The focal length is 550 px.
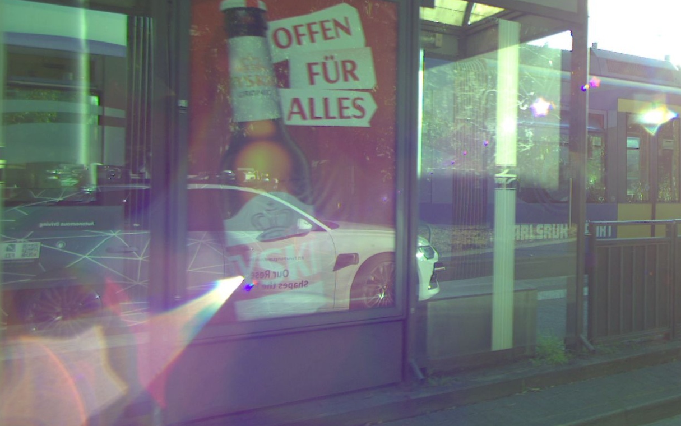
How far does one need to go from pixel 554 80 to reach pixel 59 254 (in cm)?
581

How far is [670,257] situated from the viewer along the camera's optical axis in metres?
4.13

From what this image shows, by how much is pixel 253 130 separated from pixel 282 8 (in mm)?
646

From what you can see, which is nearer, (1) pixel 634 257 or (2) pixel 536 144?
(1) pixel 634 257

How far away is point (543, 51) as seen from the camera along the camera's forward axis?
23.2 ft

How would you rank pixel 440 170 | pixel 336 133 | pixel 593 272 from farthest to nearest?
1. pixel 440 170
2. pixel 593 272
3. pixel 336 133

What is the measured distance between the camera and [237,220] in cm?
291

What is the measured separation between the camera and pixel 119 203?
5193 millimetres

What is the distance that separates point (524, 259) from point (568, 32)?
12.6ft

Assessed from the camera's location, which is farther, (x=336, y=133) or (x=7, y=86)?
(x=336, y=133)

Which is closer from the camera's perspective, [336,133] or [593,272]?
[336,133]

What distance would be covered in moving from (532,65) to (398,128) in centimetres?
440

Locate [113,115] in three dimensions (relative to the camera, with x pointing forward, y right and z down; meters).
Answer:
(5.17, -1.99, -0.84)

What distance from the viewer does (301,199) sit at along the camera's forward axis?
3.04 meters

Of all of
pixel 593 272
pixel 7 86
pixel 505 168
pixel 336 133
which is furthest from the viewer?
pixel 593 272

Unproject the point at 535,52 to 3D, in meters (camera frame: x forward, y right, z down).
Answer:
(6.97, 2.58, -2.04)

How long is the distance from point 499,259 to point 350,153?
1226 mm

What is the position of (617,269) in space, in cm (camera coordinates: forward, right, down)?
(393, 207, 42)

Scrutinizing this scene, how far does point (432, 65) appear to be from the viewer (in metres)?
6.23

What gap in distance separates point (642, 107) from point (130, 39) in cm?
671

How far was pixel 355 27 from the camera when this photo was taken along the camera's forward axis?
3078 mm

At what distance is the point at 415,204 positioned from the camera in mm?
3245

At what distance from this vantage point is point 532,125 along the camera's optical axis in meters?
6.80
